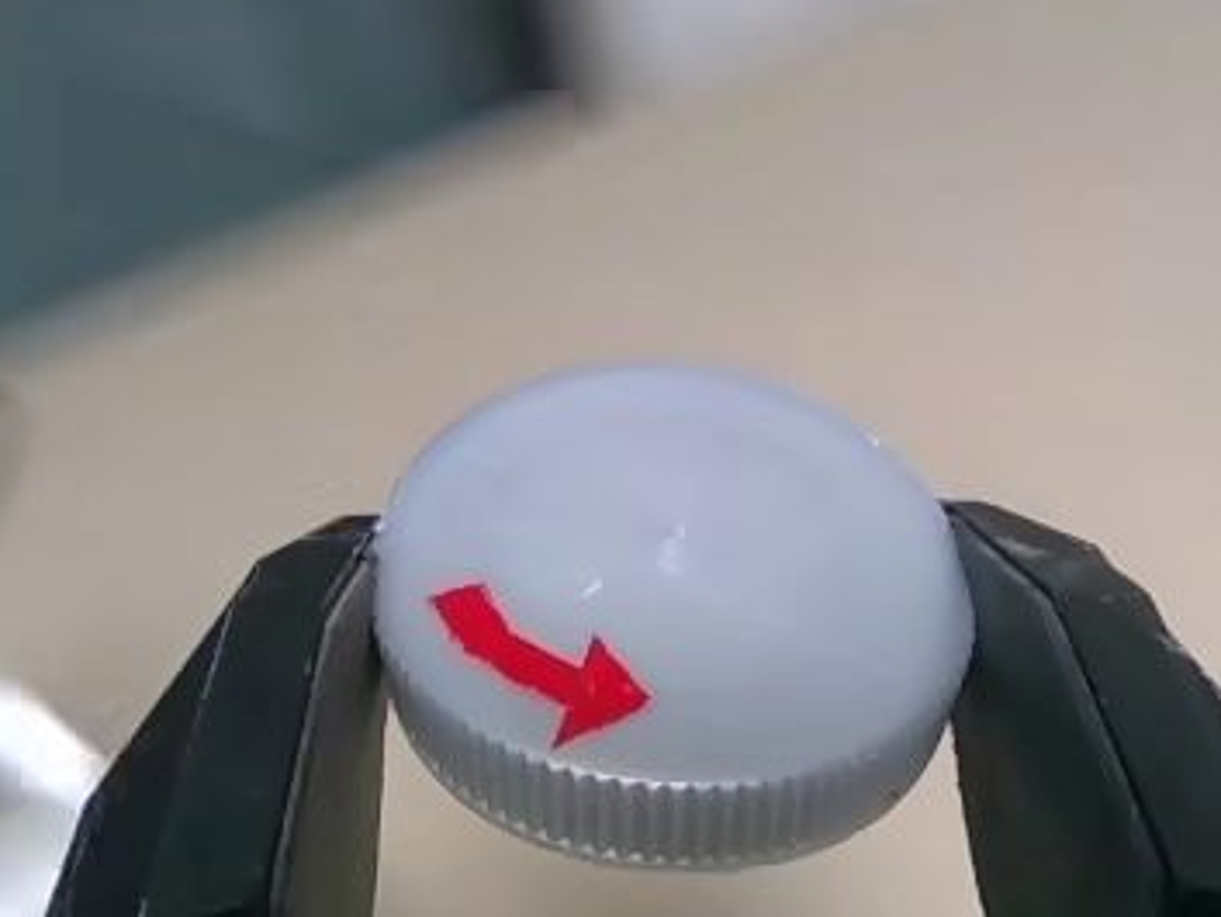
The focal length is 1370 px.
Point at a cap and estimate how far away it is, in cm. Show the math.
Location: (672, 610)
Edges: (375, 619), (973, 619)
Apparent span = 973 - 375 = 598 px
Actual span ≈ 5.2 cm
Depth = focal length * actual span / apparent span = 1370 * 5.2 / 598 = 11.9 cm
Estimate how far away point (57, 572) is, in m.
0.60
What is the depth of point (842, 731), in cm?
10.9
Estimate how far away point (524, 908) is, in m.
0.38
